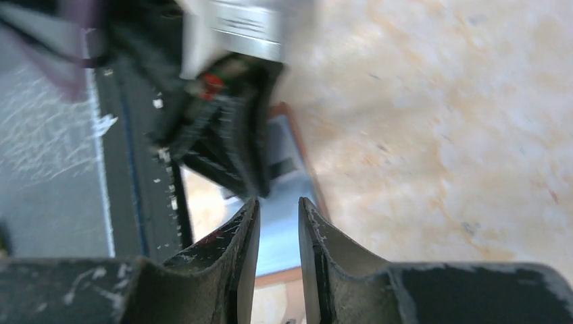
**Which one's nearer, the surface at 265,216 or the surface at 405,135? Reply in plain English.**
The surface at 405,135 is closer to the camera.

**Tell me the distance between the surface at 265,216 and the surface at 82,105. Reply in plain English.**
Approximately 0.338 meters.

**Estimate how far from the lens the surface at 509,104 is. Reply in plain English.**
Looks like 0.205 meters.

**Tell me if the surface at 43,125 is beyond 1 meter from the camera. Answer yes or no.**
No.

**What's the camera's distance to the surface at 424,181? Reply in plain English.**
Depth: 0.228 meters.

